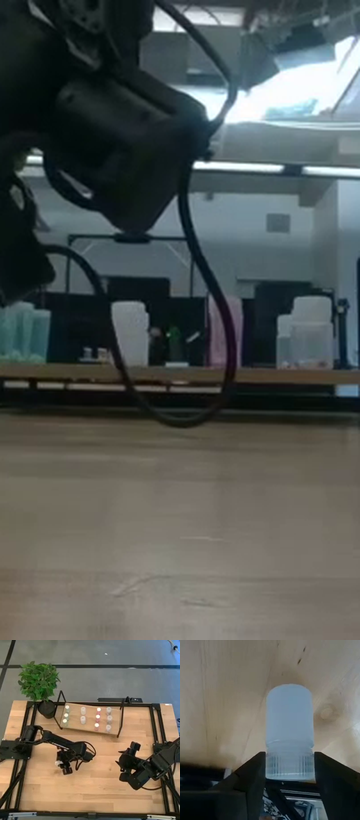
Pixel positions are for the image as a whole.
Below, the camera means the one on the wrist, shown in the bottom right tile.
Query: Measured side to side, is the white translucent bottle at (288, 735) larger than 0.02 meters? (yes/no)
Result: yes
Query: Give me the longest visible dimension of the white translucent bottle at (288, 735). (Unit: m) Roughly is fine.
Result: 0.06 meters
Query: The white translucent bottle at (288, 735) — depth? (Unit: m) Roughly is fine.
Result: 0.10 meters
